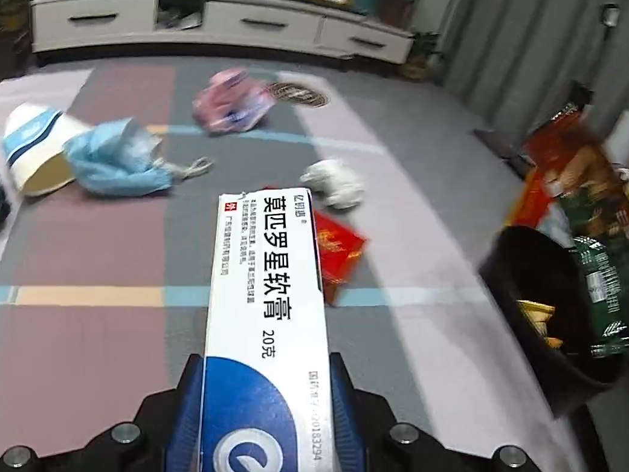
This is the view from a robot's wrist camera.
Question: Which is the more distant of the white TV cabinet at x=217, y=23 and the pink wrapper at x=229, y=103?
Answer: white TV cabinet

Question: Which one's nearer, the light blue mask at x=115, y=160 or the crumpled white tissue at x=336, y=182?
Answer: light blue mask

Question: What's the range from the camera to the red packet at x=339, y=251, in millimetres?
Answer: 254

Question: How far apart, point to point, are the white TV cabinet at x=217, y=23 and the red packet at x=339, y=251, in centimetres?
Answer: 176.0

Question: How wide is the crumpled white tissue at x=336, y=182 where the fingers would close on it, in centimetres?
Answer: 5.4

